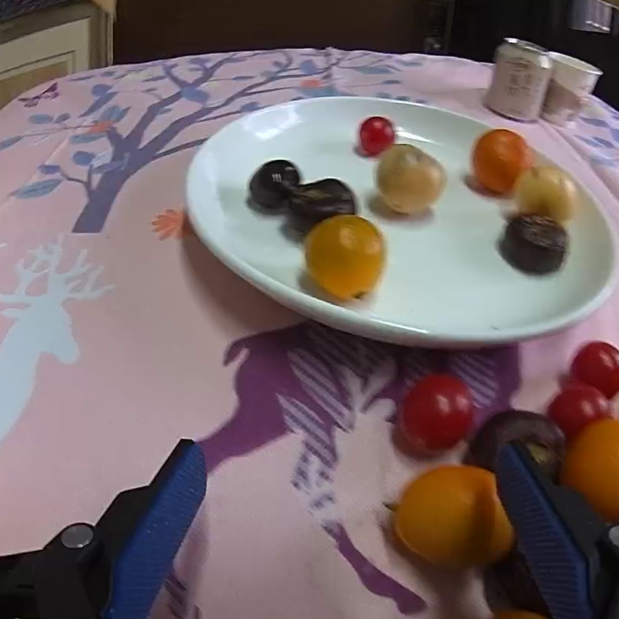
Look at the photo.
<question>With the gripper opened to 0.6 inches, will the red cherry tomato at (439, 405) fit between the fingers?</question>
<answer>no</answer>
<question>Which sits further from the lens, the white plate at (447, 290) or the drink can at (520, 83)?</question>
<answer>the drink can</answer>
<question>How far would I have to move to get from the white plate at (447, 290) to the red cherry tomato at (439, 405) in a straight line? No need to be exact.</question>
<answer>3 inches</answer>
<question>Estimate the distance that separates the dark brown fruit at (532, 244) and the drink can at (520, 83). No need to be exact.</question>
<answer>12 inches</answer>
